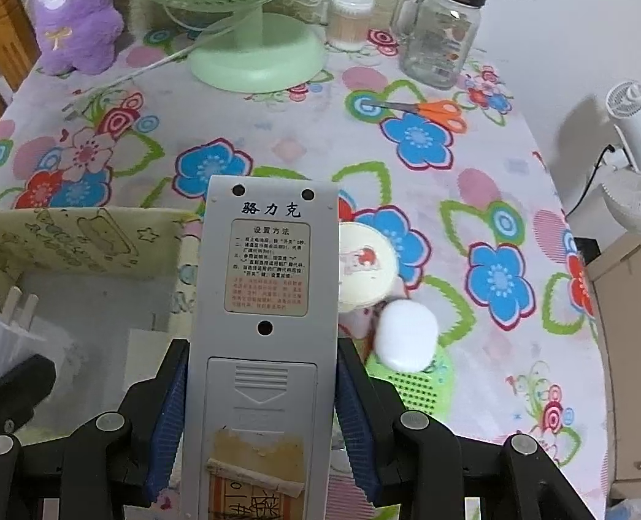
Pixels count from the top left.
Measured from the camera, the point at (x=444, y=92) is 43.4 cm away.
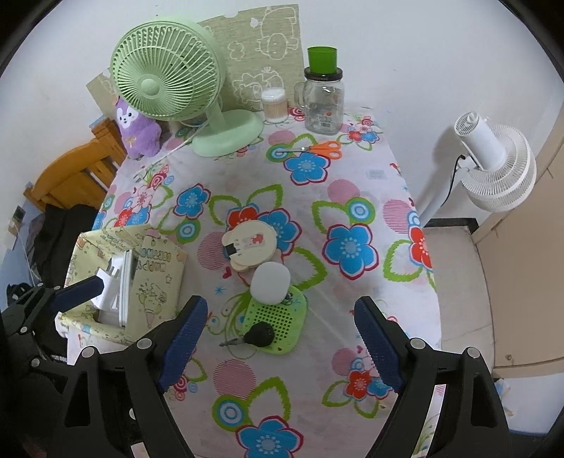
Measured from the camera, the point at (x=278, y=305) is 26.4 cm away.
